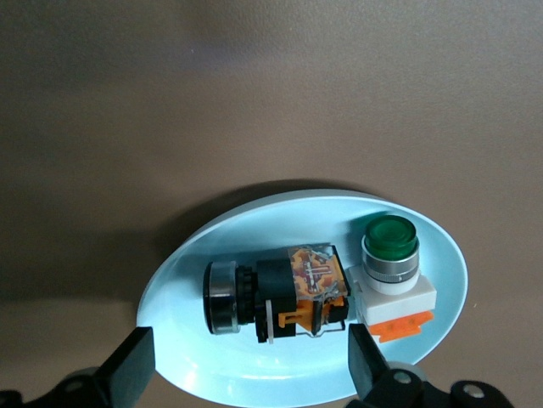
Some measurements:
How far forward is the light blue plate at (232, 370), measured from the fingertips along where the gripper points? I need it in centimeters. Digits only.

5.7

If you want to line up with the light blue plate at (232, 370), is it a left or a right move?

left

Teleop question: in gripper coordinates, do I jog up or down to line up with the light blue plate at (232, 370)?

down

